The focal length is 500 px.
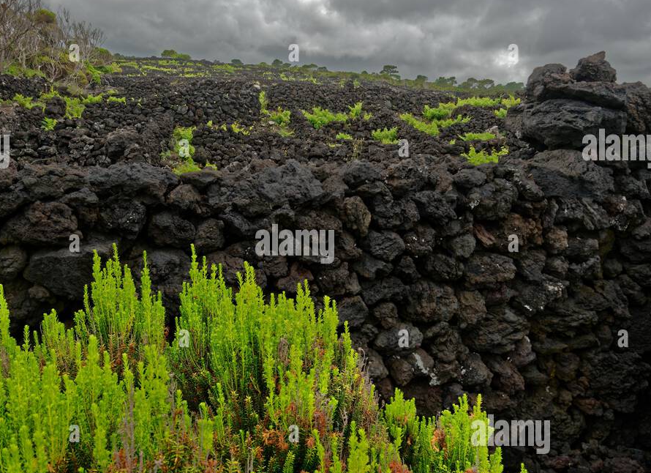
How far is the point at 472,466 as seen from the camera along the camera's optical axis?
111 inches

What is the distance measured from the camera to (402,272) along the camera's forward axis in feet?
22.3

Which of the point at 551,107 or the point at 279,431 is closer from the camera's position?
the point at 279,431

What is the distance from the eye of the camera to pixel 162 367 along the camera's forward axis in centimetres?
243

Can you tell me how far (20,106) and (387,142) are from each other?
25.8ft

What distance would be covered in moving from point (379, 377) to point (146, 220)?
341 centimetres

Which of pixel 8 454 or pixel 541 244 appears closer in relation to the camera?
pixel 8 454

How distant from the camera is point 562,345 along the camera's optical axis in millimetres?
7960

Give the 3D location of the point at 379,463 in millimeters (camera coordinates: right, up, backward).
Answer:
(296, -1238, -2635)

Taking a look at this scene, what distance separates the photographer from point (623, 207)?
853cm

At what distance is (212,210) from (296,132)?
6230mm

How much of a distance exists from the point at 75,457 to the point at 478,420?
227cm

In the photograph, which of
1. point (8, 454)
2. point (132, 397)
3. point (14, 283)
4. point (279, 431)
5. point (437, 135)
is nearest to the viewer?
point (8, 454)

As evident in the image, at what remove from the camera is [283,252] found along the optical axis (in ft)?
19.5

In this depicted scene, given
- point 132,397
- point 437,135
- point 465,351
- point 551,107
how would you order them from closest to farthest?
point 132,397, point 465,351, point 551,107, point 437,135

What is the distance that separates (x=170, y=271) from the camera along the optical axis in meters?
5.40

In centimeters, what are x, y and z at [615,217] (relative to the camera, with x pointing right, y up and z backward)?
(473, 28, -850)

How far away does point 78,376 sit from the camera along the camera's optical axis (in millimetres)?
2308

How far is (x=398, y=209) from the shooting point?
6.71 meters

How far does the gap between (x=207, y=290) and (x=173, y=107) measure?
913 cm

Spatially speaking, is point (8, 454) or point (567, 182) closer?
point (8, 454)

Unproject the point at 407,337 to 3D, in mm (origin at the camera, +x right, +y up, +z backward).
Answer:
(1067, -1343, -6540)

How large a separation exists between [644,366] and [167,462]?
28.8 feet
